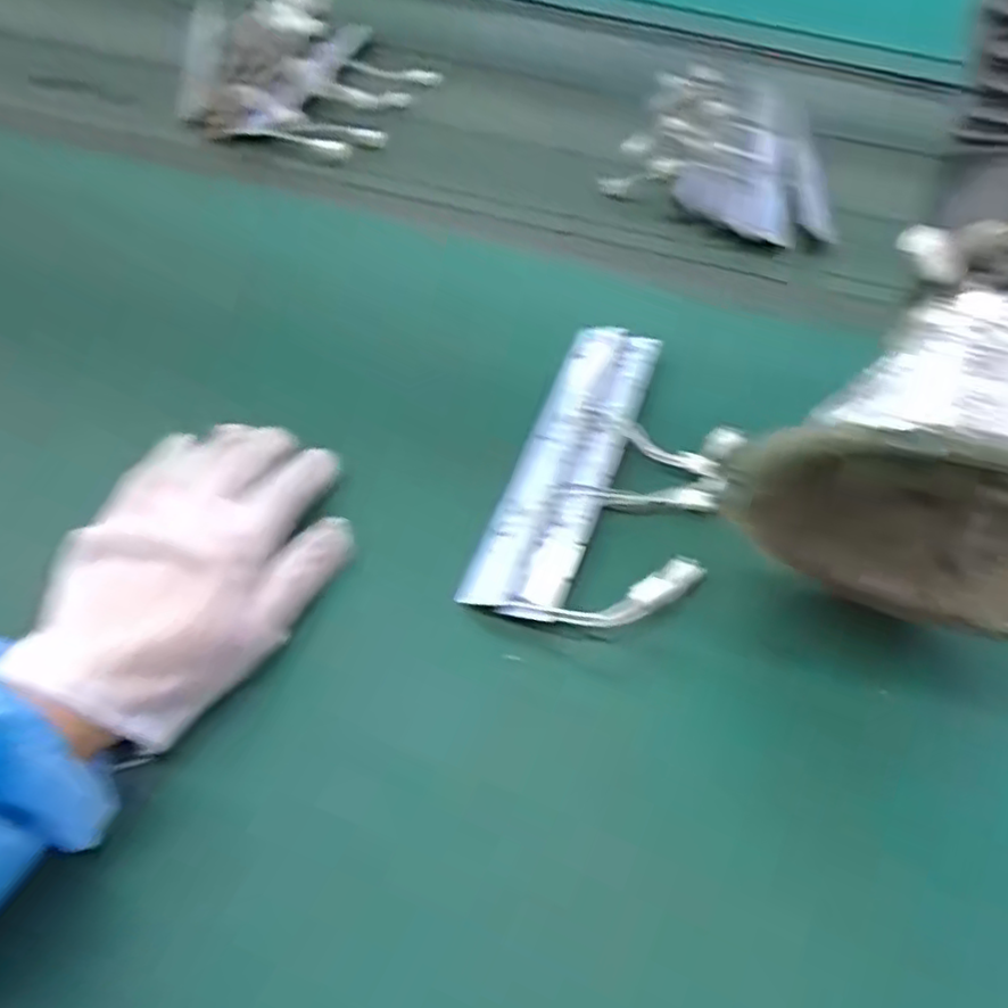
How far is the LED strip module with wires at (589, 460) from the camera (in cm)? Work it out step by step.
Opposite edges: (655, 339), (523, 622)
Physical size ≈ 16.7 cm
Apparent size = √((655 − 523)² + (622 − 339)²) = 312 px
Focal length ≈ 760 px
Distance = focal length × physical size ÷ apparent size = 760 × 16.7 ÷ 312 = 40.7 cm
